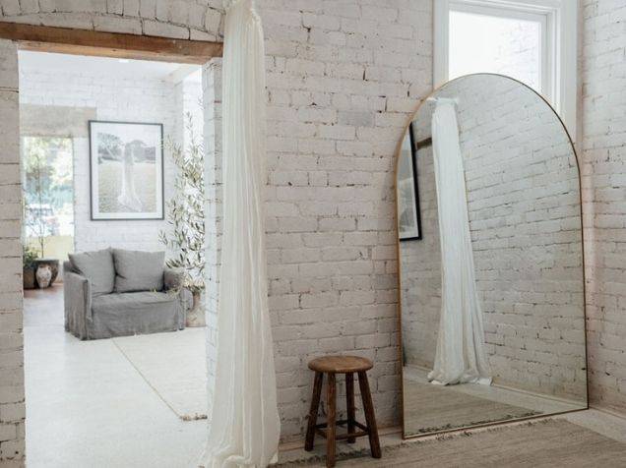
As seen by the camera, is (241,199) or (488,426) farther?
(488,426)

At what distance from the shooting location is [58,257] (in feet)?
37.7

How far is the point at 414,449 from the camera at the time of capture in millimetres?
3576

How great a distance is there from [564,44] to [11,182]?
344cm

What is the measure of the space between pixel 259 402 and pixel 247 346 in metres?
0.28

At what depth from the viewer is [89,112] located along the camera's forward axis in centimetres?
907

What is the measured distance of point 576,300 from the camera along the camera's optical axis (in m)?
4.29

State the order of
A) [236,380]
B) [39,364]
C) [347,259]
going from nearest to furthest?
[236,380] < [347,259] < [39,364]

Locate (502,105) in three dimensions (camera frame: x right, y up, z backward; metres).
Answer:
(1.16, 0.79, -4.10)

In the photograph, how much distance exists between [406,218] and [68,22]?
80.1 inches

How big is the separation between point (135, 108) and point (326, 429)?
6744mm

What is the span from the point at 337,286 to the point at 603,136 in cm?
203

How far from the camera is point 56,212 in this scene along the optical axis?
36.9ft

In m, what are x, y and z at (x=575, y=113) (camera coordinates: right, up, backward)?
(1.71, 0.78, -4.35)

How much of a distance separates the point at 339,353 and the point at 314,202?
2.84 ft

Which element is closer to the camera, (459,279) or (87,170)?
(459,279)

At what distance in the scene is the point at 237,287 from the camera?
3.19m

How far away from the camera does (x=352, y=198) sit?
380cm

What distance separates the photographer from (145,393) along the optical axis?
486cm

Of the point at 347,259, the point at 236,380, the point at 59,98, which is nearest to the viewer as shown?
the point at 236,380

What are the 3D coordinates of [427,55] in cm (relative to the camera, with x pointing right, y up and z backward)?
(67, 105, -393)

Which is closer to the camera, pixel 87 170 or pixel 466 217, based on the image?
pixel 466 217

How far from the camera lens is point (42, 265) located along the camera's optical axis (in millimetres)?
10477
